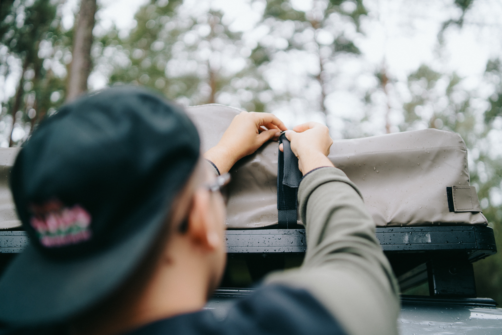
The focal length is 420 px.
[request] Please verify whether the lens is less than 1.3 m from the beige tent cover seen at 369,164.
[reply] yes
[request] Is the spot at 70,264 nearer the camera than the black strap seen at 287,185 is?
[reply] yes
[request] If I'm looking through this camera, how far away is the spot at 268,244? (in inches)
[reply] 32.6 in, roughly.
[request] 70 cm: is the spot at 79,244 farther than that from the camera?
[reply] no
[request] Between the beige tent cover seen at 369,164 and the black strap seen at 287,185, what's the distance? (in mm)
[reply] About 183 mm.
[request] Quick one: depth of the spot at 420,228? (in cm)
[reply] Its depth is about 78.7 cm.
